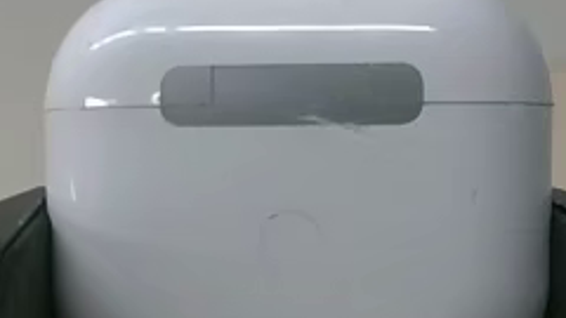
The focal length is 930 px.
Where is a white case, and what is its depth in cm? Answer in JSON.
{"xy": [300, 161], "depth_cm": 8.7}
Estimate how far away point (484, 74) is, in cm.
8.5
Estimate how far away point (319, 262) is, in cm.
8.7
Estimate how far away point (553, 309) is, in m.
0.09
